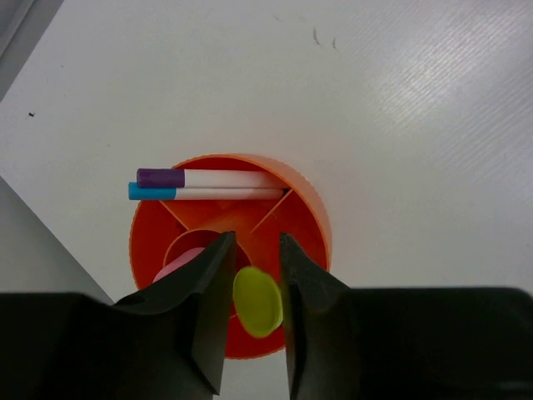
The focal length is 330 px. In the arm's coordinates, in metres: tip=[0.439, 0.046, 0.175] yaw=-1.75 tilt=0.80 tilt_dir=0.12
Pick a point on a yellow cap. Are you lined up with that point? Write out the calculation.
Yellow cap: pixel (256, 291)
Where the gripper would land, going straight down: (311, 201)
Error right in the image: about -0.001 m
Error up in the image: about -0.026 m
Image right, in the arm's axes = (cos(yaw), sin(yaw)) = (cos(-1.75), sin(-1.75)) = (-0.178, -0.984)
Image up, in the arm's axes = (-sin(yaw), cos(yaw)) = (0.984, -0.178)
Move = error right * image right + error up * image up = -0.001 * (-0.178, -0.984) + (-0.026) * (0.984, -0.178) = (-0.025, 0.006) m
New position = tip + move = (0.439, 0.046) + (-0.025, 0.006) = (0.414, 0.052) m
Distance to move = sqrt((-0.025)^2 + 0.006^2) = 0.026 m
Lined up (within 0.02 m)? 0.026 >= 0.02, so no
